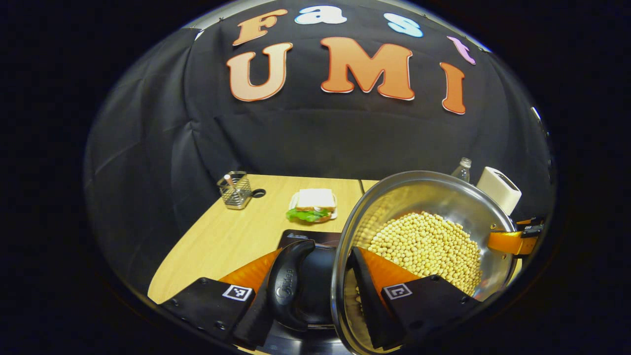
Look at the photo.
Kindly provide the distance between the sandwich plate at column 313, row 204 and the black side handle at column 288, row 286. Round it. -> about 34 cm
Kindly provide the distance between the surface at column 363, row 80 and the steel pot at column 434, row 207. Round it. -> about 52 cm
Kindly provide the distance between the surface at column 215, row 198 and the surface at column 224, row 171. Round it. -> about 17 cm
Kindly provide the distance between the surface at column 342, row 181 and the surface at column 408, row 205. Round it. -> about 42 cm
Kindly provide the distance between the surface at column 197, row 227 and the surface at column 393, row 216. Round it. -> about 49 cm
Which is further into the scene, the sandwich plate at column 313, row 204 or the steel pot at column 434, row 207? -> the sandwich plate
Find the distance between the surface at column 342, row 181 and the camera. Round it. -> about 62 cm
